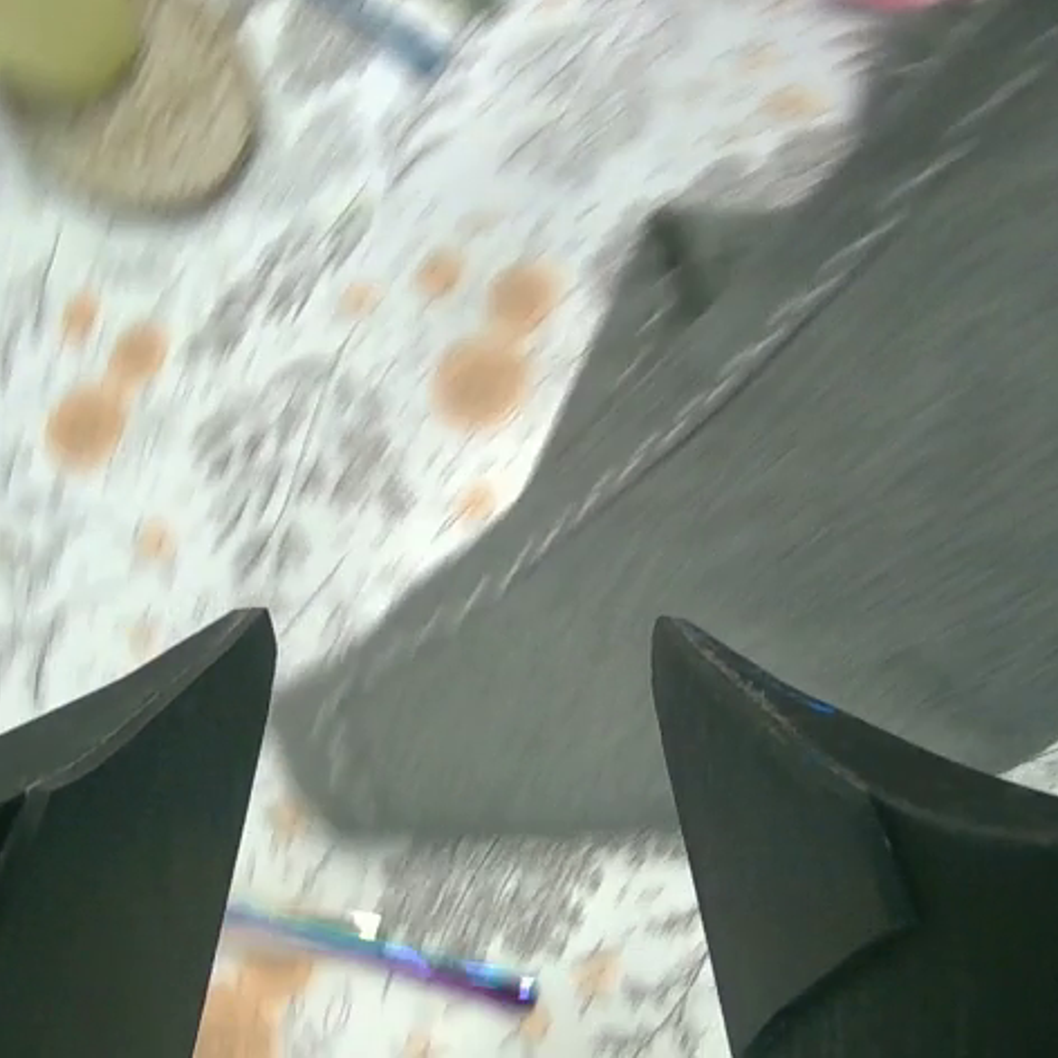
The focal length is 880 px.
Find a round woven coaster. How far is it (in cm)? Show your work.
Position in the image: (166, 140)
Endpoints: (70, 183), (236, 30)
Apparent size = √((236 - 70)² + (183 - 30)²) = 226 px
Real size ≈ 11.0 cm
Distance = focal length × real size / apparent size = 880 × 11.0 / 226 = 42.8 cm
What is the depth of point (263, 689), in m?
0.146
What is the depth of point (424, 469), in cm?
36.6
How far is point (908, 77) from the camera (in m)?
0.364
